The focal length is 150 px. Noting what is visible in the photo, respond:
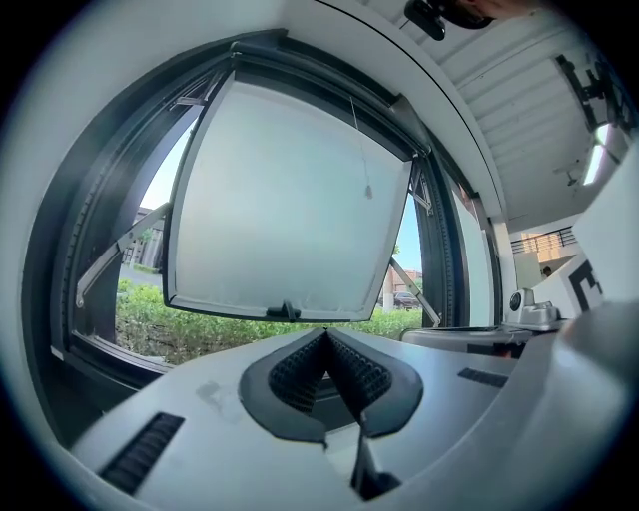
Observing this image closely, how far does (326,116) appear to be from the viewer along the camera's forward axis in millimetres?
435

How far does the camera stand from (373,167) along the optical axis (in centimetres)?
54.5

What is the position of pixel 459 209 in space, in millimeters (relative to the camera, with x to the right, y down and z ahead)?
(911, -304, 770)

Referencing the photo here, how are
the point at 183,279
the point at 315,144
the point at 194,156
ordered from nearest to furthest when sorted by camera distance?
1. the point at 194,156
2. the point at 183,279
3. the point at 315,144

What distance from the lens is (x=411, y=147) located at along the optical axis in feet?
1.65

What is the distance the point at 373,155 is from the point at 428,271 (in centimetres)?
50.4

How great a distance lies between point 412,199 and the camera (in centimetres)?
57.8

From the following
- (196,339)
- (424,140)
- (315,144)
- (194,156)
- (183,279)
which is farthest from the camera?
(196,339)

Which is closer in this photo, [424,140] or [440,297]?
[440,297]

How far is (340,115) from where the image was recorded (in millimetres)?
433

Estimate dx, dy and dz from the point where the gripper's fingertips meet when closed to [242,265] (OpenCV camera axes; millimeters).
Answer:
(-258, -19, 332)

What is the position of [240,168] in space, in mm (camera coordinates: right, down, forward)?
(-243, -260, 383)

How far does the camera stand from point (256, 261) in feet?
1.49

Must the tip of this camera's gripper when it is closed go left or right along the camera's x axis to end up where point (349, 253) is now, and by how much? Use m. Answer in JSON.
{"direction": "right", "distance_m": 0.101}

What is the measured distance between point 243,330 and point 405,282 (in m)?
1.08

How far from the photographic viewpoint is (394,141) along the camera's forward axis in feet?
1.63

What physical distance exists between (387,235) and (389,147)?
38.5 centimetres

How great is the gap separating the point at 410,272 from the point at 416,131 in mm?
618

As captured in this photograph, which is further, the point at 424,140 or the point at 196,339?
the point at 196,339

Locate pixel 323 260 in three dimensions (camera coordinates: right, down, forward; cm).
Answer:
(0.8, 2.2, 54.2)

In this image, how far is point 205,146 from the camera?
1.072 ft

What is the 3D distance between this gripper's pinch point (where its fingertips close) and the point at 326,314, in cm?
50.7

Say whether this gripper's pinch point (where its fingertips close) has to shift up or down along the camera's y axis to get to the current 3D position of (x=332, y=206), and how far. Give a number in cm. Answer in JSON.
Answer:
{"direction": "up", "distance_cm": 22.6}

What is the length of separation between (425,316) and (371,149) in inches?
26.48

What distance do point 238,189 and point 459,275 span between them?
2.399 ft

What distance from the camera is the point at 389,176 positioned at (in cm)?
57.9
